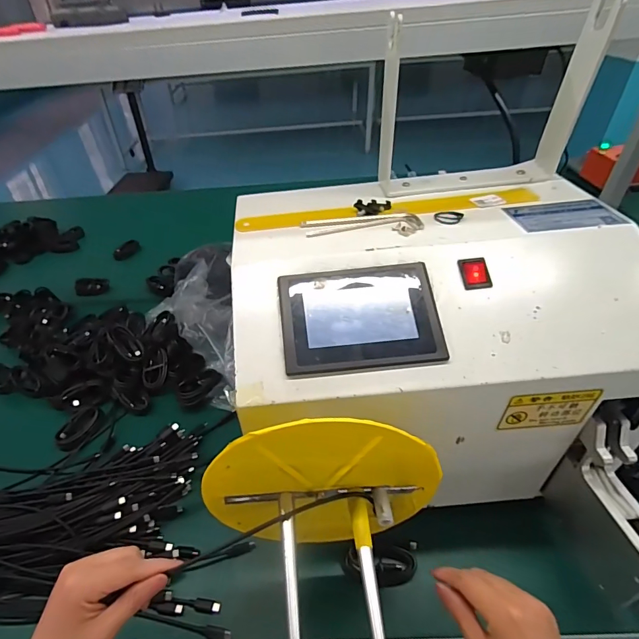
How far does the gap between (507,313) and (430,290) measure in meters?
0.069

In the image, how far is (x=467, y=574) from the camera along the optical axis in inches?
12.63

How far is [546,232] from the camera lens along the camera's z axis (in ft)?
1.353

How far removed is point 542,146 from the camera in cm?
50.5

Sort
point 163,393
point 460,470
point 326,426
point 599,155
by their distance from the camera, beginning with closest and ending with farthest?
point 326,426 → point 460,470 → point 163,393 → point 599,155

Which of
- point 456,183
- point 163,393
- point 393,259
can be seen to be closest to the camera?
point 393,259

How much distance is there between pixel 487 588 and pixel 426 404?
0.145 metres

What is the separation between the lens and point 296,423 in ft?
0.915

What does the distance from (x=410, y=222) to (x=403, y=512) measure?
0.936 feet

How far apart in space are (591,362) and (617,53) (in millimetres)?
1033

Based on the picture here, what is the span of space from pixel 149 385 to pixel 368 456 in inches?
17.03

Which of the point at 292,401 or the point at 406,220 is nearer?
the point at 292,401

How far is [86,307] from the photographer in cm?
76.7

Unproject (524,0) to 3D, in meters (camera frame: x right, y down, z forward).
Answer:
(0.240, -0.377, 0.518)

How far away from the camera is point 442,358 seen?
1.145 ft

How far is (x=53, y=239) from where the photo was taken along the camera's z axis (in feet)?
3.226

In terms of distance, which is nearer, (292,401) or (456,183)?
(292,401)

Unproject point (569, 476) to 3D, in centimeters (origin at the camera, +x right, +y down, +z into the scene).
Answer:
(25.6, 16.3, 42.7)

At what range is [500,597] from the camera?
0.971ft

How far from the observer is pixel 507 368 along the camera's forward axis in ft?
1.143

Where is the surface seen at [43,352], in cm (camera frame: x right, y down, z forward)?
(-46.8, 5.5, 63.0)

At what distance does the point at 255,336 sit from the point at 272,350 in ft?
0.068
